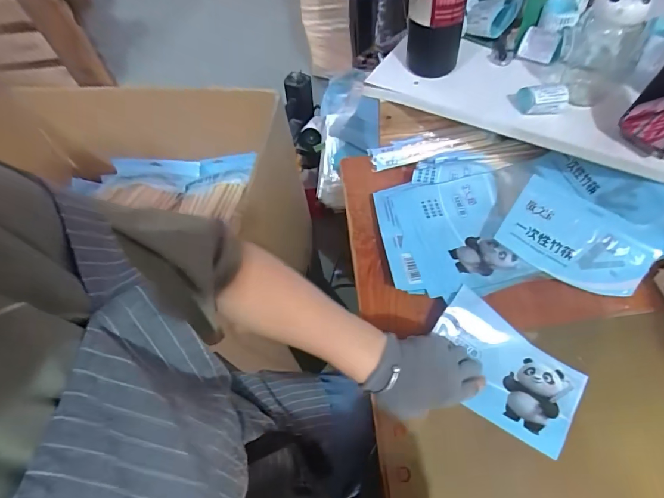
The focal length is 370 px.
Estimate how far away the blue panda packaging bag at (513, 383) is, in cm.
46.7
